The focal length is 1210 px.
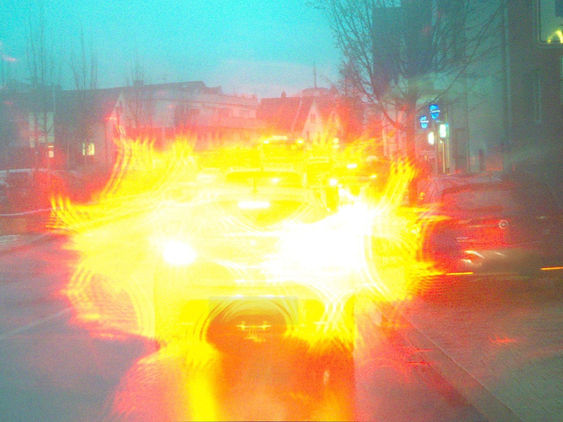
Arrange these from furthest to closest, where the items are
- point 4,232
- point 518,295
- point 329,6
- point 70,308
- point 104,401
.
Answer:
point 4,232
point 329,6
point 70,308
point 518,295
point 104,401

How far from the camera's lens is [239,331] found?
9.58 metres

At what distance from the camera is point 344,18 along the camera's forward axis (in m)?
20.9

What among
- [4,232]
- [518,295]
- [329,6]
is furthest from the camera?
[4,232]

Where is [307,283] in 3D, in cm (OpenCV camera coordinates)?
(21, 58, 968)

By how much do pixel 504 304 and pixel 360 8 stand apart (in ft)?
23.9

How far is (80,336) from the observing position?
1170cm

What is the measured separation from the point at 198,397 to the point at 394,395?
182 cm

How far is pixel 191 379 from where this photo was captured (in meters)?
9.53

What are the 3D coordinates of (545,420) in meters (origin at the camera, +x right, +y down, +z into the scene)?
(1.63, 1.29, 7.48)

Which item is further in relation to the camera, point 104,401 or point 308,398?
point 308,398

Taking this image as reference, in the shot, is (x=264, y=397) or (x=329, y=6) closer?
(x=264, y=397)

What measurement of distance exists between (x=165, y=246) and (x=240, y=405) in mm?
1399

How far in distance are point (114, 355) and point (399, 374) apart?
8.43 feet

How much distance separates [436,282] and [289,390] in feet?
14.2

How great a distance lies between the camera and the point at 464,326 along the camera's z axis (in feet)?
39.5

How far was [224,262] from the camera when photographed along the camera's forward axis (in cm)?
966

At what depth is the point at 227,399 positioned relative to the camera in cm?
872

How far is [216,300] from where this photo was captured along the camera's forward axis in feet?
31.5

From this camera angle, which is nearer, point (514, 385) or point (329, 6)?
point (514, 385)

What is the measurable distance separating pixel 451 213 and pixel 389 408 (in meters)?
5.58

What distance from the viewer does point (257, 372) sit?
31.4ft

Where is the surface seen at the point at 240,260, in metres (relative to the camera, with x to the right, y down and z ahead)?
(-0.33, 0.40, 9.66)
